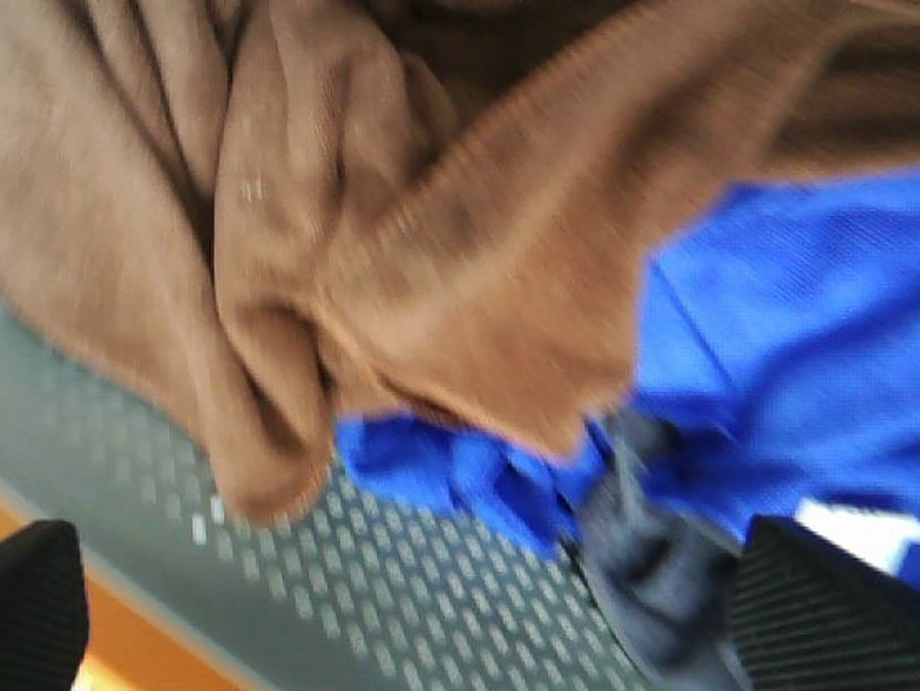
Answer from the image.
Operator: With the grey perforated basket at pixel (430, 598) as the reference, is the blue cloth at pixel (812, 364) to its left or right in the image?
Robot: Right
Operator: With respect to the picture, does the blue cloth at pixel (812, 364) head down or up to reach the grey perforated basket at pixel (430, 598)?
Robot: Down
